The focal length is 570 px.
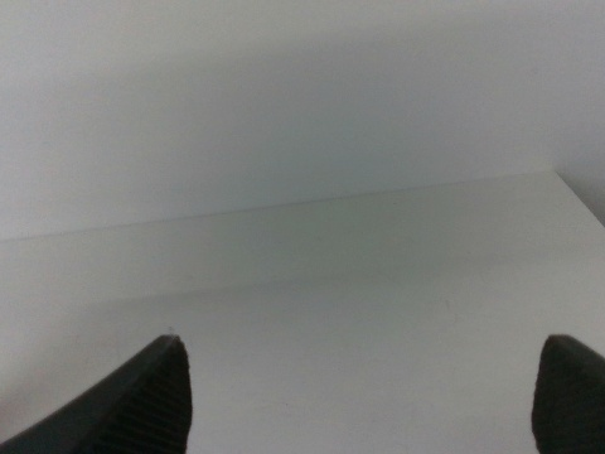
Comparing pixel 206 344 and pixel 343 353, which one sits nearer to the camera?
pixel 343 353

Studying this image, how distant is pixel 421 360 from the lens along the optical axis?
38.3 cm

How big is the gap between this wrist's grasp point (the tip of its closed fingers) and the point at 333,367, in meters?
0.28

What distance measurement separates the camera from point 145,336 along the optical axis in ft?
1.53

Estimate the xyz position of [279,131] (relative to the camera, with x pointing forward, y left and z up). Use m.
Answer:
(0.630, 0.026, 0.105)

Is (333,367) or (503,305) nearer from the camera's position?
(333,367)

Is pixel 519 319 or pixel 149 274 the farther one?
pixel 149 274

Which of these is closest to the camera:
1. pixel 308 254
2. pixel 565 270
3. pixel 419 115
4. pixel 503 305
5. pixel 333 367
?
pixel 333 367

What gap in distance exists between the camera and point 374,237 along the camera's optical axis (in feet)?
1.81

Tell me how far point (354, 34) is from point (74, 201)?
373 mm

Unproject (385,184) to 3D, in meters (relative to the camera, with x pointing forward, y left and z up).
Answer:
(0.651, -0.095, 0.049)

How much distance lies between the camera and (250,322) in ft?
1.50

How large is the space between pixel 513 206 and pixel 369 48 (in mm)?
217

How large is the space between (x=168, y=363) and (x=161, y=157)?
56.9cm

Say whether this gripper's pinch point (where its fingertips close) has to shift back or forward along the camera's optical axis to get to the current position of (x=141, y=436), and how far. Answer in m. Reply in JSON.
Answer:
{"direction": "back", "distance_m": 0.023}

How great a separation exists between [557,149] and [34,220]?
610mm

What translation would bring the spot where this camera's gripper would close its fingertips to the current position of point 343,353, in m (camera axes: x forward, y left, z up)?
(0.285, -0.017, -0.057)

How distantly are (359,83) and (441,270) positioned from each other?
232mm

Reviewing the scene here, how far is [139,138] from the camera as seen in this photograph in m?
0.64

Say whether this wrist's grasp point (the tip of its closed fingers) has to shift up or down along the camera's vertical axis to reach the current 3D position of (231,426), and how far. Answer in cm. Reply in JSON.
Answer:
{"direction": "down", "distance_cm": 9.2}

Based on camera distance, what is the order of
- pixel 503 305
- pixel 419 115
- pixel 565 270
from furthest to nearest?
pixel 419 115 > pixel 565 270 > pixel 503 305

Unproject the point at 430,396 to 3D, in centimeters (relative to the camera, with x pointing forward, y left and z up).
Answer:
(35.1, -7.9, -10.5)

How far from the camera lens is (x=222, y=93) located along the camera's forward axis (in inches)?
24.17

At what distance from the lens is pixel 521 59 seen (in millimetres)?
583

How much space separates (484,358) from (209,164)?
0.39 meters

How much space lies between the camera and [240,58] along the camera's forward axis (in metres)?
0.60

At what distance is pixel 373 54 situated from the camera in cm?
58.8
